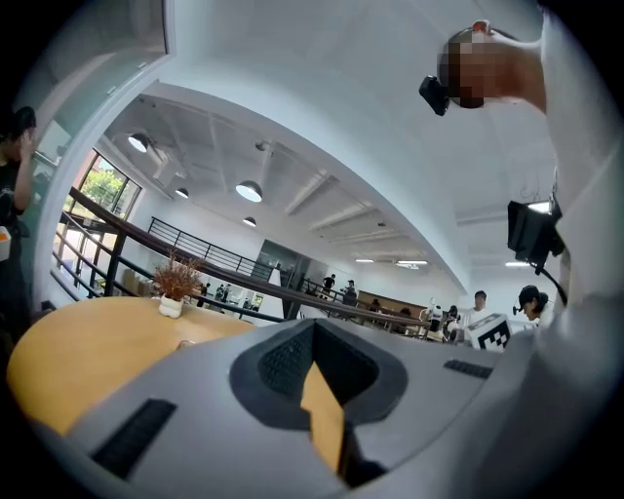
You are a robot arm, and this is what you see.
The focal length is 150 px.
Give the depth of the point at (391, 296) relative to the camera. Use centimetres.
540 cm
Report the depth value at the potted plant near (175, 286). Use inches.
17 in
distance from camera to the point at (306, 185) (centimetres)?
380 cm
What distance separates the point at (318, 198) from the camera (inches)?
165 in
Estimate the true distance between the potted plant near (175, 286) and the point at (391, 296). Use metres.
6.51 m
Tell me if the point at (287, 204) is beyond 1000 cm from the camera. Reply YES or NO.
NO
